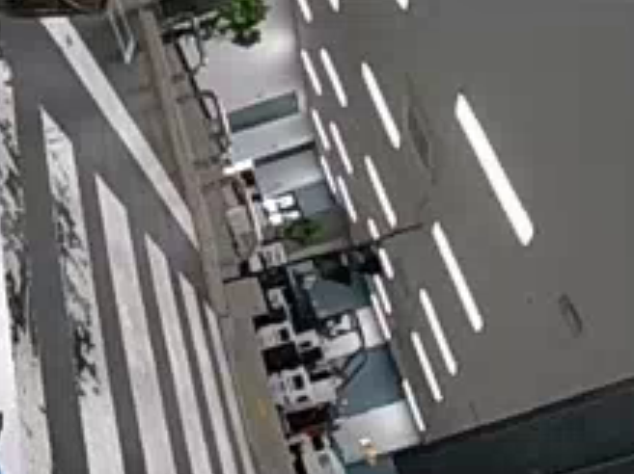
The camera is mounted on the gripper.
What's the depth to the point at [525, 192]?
The photo places the point at [525, 192] at a depth of 4.56 m.

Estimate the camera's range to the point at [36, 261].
The distance between the lens and the point at [36, 261] is 2.62 m.

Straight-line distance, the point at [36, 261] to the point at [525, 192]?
The point at [36, 261] and the point at [525, 192] are 3.30 m apart.

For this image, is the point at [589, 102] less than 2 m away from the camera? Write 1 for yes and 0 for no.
0

